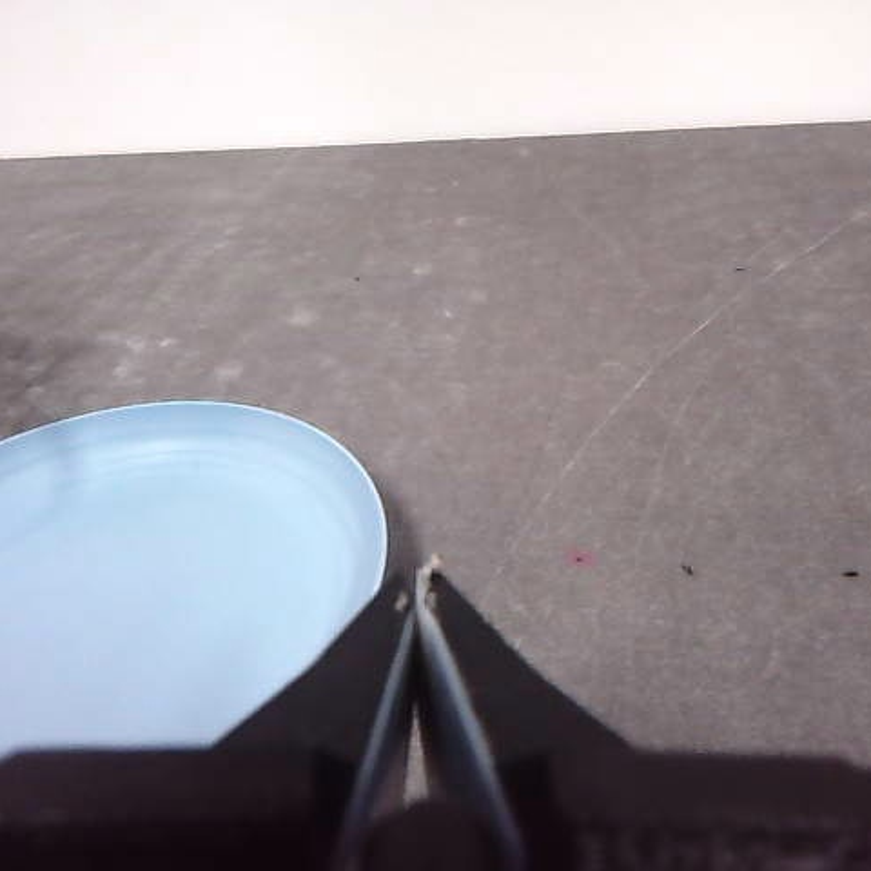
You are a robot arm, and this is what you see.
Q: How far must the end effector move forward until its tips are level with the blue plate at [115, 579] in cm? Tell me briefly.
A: Roughly 14.9 cm.
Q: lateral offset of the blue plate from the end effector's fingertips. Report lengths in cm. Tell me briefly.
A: 11.1 cm left, more or less.
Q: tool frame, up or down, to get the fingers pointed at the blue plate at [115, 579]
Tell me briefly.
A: Move the gripper down.
